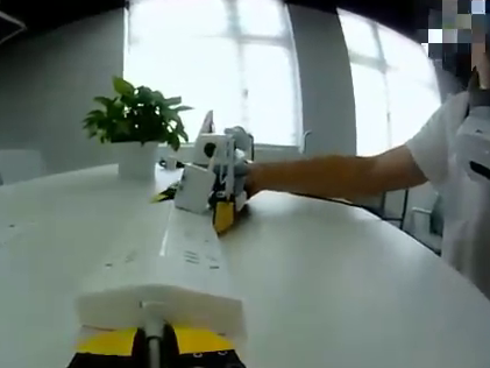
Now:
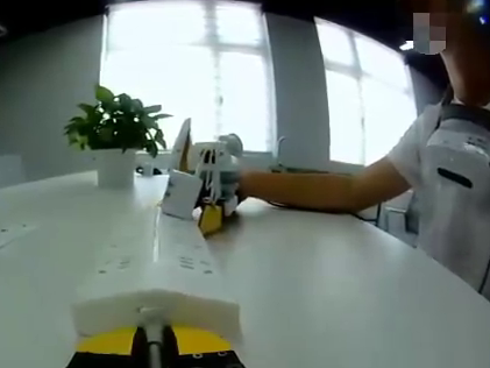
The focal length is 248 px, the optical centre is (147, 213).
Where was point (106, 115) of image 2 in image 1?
[127, 108]
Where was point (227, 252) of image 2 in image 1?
[238, 247]
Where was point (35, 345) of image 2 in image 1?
[14, 344]
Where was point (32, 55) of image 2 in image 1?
[53, 49]
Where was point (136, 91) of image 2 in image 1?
[158, 85]
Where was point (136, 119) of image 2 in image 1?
[157, 111]
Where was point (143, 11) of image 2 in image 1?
[164, 3]
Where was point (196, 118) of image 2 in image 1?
[217, 110]
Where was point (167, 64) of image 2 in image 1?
[190, 57]
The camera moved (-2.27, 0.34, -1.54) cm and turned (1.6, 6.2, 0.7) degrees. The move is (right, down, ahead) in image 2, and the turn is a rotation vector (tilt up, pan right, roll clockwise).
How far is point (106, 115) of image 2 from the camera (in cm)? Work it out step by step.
Match in image 1: (127, 108)
Lens distortion: too large to triangulate
Estimated depth ≈ 80.2 cm
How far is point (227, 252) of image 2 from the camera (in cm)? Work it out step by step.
Match in image 1: (238, 247)
Lens distortion: too large to triangulate
Estimated depth ≈ 25.5 cm
